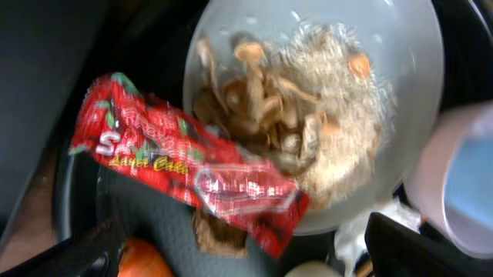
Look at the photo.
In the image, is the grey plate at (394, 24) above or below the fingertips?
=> Above.
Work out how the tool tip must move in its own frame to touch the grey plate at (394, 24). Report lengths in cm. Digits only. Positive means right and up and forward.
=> (10.6, 6.8, 12.4)
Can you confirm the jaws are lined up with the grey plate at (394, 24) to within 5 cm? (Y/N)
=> N.
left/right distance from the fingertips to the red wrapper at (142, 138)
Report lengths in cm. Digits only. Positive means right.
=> -4.2
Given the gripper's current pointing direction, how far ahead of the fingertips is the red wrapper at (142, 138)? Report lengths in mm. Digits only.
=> 21
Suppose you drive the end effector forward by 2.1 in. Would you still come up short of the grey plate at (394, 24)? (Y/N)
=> Y.
